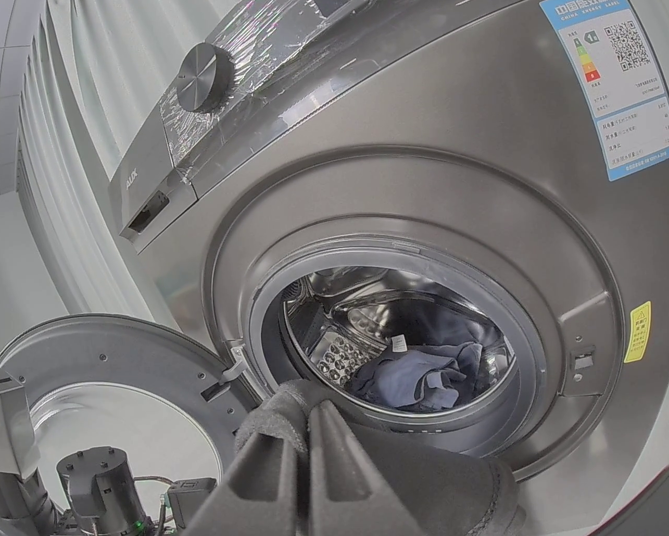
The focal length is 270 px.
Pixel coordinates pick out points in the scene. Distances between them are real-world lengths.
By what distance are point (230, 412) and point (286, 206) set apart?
0.975 feet

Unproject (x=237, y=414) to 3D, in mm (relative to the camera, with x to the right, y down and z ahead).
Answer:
(-131, 208, 339)

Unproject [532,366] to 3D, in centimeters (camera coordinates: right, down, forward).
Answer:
(16.7, 8.3, 19.7)

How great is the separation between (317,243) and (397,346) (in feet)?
1.33

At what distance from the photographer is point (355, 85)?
0.15 m

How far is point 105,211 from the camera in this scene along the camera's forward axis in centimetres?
100.7

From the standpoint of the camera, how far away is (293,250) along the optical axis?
246mm

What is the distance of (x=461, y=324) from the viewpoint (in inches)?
23.21

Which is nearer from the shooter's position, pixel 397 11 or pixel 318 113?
pixel 397 11

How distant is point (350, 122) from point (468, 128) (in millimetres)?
75

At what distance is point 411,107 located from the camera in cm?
15.0

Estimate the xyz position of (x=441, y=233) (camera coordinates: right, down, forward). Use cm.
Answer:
(7.7, -2.4, 19.0)

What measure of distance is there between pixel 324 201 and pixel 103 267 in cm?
150.0

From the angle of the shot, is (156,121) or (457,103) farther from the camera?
(156,121)

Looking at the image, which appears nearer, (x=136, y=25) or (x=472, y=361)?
(x=472, y=361)

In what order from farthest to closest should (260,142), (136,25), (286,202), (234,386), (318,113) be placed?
(136,25), (234,386), (286,202), (260,142), (318,113)

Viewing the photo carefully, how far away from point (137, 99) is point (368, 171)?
3.975 feet

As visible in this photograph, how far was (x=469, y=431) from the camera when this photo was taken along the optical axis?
0.987ft

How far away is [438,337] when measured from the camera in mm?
617

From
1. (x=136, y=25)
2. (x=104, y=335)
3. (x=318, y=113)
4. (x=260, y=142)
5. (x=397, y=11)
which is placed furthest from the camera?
(x=136, y=25)

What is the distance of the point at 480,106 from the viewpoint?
13.5 cm

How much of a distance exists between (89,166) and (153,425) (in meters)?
1.37

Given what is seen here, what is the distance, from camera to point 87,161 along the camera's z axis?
94.0 centimetres
